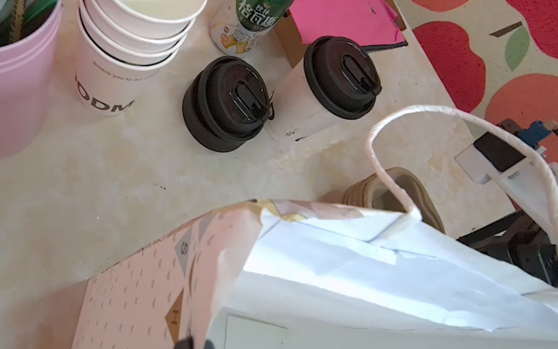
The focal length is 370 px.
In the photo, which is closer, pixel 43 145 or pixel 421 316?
pixel 421 316

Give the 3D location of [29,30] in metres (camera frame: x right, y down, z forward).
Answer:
(-0.165, -0.090, 0.210)

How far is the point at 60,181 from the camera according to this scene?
0.307m

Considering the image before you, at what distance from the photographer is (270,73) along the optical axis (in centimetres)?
50.8

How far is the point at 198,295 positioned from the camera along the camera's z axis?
0.099m

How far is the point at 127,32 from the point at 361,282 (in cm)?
19.8

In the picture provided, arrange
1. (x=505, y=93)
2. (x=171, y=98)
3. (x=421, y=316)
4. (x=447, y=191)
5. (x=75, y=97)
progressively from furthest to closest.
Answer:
(x=505, y=93) → (x=447, y=191) → (x=171, y=98) → (x=75, y=97) → (x=421, y=316)

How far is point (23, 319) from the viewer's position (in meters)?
0.264

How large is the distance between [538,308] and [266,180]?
290 mm

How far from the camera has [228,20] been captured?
16.81 inches

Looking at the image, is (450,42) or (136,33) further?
(450,42)

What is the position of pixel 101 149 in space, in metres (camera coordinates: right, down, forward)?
(-0.177, -0.023, 0.338)

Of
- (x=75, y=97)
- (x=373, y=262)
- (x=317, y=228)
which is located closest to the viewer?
(x=317, y=228)

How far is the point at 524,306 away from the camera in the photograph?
19.6 cm

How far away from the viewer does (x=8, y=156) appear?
0.284 metres

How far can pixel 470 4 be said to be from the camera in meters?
0.750

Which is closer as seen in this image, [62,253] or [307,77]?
[62,253]

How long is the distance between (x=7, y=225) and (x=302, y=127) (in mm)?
313

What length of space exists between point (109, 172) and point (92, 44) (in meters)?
0.129

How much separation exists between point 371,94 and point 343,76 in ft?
0.108

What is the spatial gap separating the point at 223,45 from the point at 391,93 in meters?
0.318

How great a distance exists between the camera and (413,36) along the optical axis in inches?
29.67

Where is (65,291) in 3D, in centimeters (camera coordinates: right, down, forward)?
(-18.1, 9.4, 28.8)
